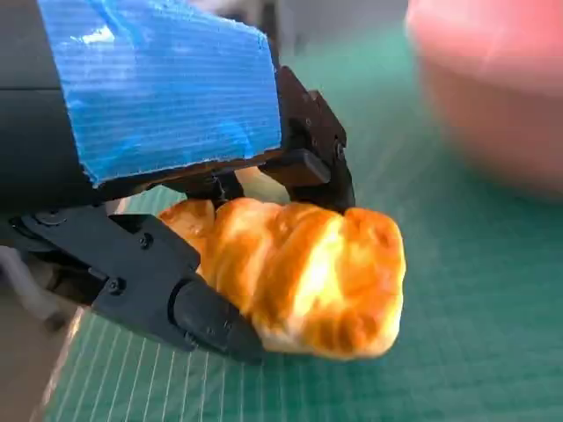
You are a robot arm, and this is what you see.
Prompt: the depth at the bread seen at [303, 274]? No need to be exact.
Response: 12 centimeters

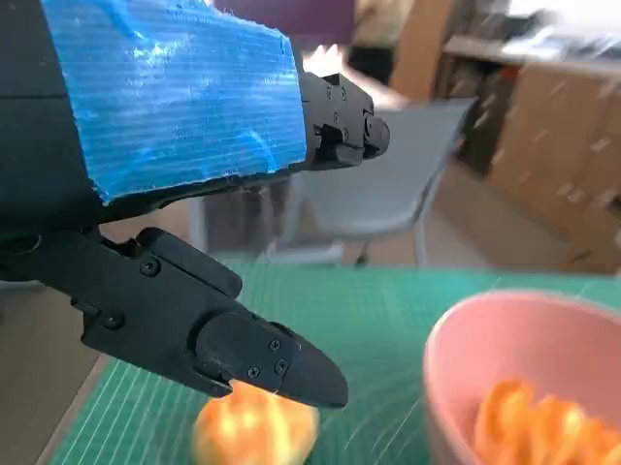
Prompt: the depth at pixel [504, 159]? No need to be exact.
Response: 229 centimeters

